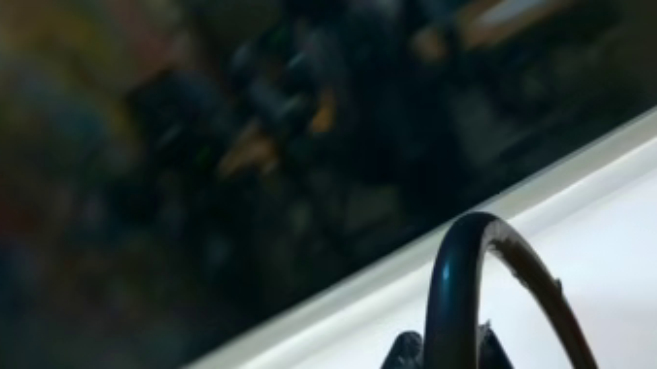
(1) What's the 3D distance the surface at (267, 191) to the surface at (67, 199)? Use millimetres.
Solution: 205mm
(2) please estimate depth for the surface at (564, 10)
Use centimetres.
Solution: 61.2cm
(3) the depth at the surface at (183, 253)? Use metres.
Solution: 0.715m
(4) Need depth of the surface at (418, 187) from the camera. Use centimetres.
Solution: 67.7cm
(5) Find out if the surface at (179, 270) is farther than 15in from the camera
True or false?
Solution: True
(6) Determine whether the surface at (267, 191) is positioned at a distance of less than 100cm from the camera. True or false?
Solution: True
